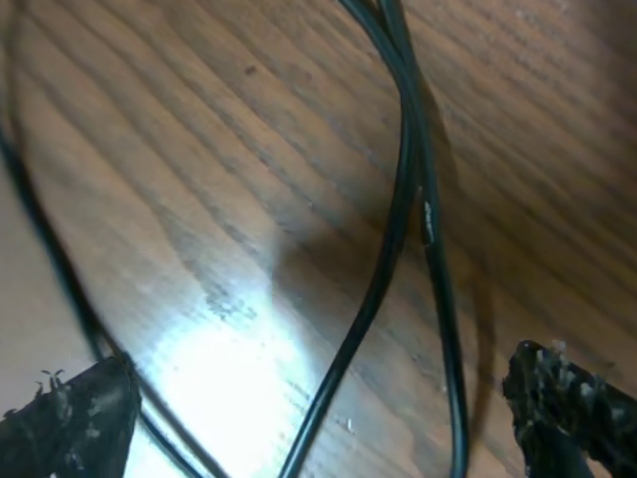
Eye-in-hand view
Looking through the camera, pixel column 94, row 195 is about 5.8 inches away.
The range from the camera to pixel column 179, row 357 is 5.8 inches.
Looking at pixel column 445, row 149 and pixel column 94, row 441, what sits nearer the lens is pixel column 94, row 441.
The 3D distance between pixel column 445, row 149 and pixel column 364, row 271 comes to 1.7 inches.
The direct distance between pixel column 158, row 318 and pixel column 94, row 441 works out to 2.7 inches.
